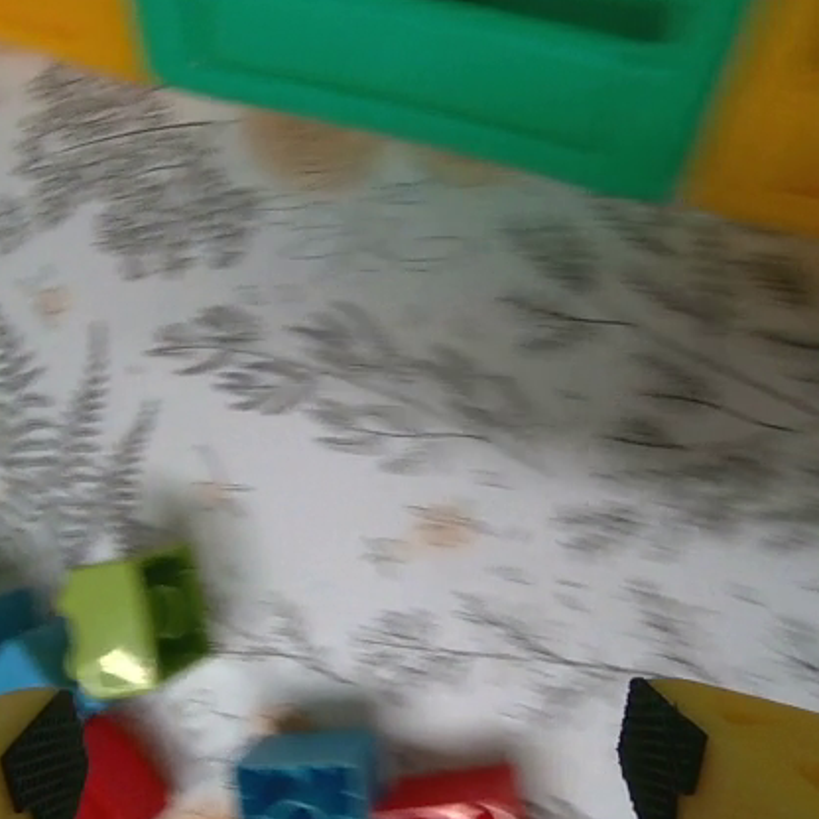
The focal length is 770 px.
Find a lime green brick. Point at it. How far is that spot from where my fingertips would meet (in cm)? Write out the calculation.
Where the fingertips would meet: pixel (352, 719), depth ≈ 9.3 cm
Lime green brick: pixel (132, 613), depth ≈ 17.8 cm
Forward = object depth − fingertip depth = 17.8 − 9.3 = 8.5 cm
Right of the fingertips ≈ -5.0 cm
Down from the fingertips ≈ 0.8 cm
Straight-line distance = √(forward² + right² + down²) = √(8.5² + (-5.0)² + 0.8²) = 9.9 cm
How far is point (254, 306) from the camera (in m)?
0.204
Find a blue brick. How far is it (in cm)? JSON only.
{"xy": [308, 786], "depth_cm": 18.1}
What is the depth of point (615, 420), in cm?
17.9
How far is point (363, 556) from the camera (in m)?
0.195
